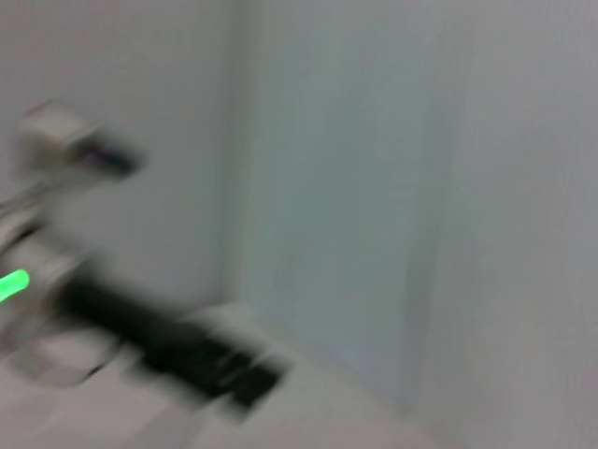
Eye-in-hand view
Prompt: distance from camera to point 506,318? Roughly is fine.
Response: 0.49 metres.

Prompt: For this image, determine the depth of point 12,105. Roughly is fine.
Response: 0.64 metres.

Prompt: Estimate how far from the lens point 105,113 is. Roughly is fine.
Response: 0.69 metres.

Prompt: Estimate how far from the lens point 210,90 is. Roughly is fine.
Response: 0.75 metres.

